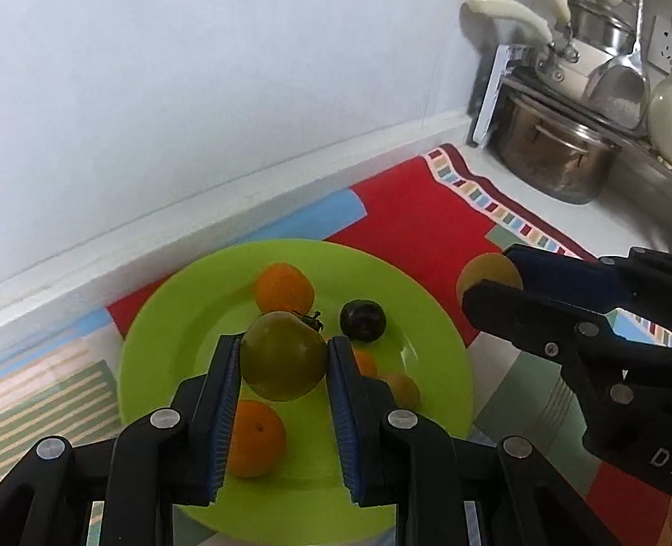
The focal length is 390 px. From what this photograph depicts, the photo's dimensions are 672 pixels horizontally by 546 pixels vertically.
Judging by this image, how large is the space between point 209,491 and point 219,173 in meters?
0.241

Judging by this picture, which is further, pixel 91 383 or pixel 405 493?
pixel 91 383

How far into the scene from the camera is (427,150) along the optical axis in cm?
45.4

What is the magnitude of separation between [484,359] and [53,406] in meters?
0.298

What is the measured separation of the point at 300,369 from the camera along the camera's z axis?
0.109 m

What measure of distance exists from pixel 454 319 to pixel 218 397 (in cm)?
24.1

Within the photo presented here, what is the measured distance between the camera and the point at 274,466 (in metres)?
0.185

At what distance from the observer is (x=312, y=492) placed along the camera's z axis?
0.180 metres

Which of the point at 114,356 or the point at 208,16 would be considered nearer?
the point at 208,16

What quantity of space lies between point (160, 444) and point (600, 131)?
541mm

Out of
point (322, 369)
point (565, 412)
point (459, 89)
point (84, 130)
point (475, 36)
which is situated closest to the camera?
point (322, 369)

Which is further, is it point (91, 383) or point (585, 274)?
point (91, 383)

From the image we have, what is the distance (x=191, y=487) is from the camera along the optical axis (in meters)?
0.063

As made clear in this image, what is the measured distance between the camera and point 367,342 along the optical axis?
259mm

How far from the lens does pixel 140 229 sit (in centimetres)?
23.7

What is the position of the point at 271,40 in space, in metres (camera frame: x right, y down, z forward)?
(-0.040, -0.157, 0.225)

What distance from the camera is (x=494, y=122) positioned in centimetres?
50.7

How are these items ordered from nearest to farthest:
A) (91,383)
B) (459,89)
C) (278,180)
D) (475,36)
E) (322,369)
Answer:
1. (322,369)
2. (91,383)
3. (278,180)
4. (475,36)
5. (459,89)

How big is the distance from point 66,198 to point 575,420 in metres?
0.381

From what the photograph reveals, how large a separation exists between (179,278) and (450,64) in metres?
0.396

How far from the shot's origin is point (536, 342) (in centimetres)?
10.8

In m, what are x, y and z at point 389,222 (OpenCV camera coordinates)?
(0.052, -0.047, 0.363)

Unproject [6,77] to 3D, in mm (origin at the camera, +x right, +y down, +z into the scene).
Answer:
(-155, -93, 116)
